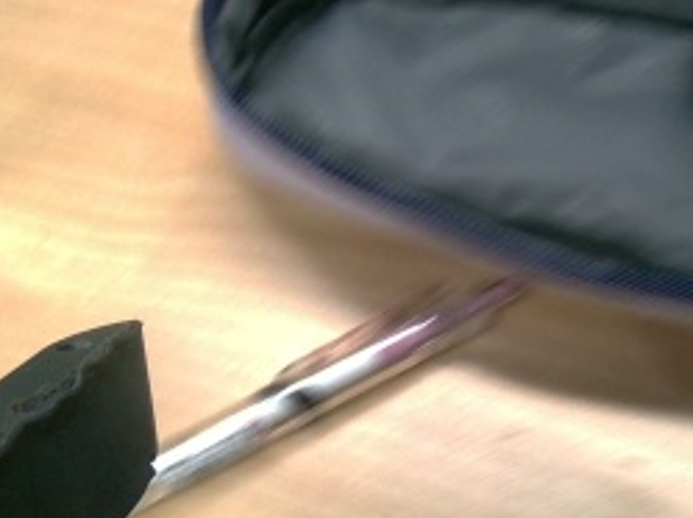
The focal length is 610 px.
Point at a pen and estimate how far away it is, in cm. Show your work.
Position in the image: (427, 327)
Opposite edges: (306, 357), (333, 409)
Size in the image = √((333 − 306)² + (409 − 357)²) = 59 px
Physical size ≈ 1.4 cm
Distance from the camera = focal length × physical size / size in the image = 610 × 1.4 / 59 = 14.5 cm
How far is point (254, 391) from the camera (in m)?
0.146
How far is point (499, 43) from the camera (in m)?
0.182
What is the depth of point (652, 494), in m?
0.126
